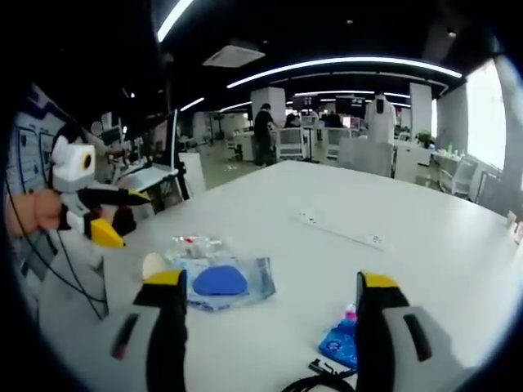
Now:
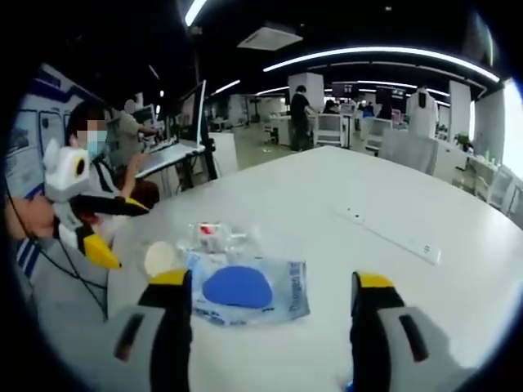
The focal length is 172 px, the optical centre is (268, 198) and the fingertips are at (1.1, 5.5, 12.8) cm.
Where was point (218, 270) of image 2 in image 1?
[203, 271]
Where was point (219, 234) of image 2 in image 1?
[200, 242]
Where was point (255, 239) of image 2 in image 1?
[229, 246]
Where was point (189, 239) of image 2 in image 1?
[175, 249]
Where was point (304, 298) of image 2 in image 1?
[271, 282]
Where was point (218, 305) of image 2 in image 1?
[206, 296]
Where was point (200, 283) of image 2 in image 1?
[190, 282]
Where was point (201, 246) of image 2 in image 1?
[186, 254]
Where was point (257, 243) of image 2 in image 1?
[230, 248]
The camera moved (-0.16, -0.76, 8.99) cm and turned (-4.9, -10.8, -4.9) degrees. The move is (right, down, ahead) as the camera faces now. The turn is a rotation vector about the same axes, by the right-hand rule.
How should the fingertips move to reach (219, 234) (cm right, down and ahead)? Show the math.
Match in image 1: (200, 242)
Lens distortion: too large to triangulate
Depth by eye ≈ 29.8 cm
Right of the camera ≈ -9.0 cm
Down from the camera ≈ 6.6 cm
From the fingertips = (right, down, depth) - fingertips = (-9.0, 6.6, 29.8) - (1.1, 5.5, 12.8) = (-10.1, 1.1, 17.0) cm
Between the fingers? no
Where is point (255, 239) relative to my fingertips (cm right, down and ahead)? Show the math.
Match in image 1: (229, 246)
Lens distortion: too large to triangulate
Depth by eye ≈ 31.8 cm
Right of the camera ≈ -2.5 cm
Down from the camera ≈ 7.8 cm
From the fingertips = (right, down, depth) - fingertips = (-2.5, 7.8, 31.8) - (1.1, 5.5, 12.8) = (-3.6, 2.3, 19.0) cm
Between the fingers? no
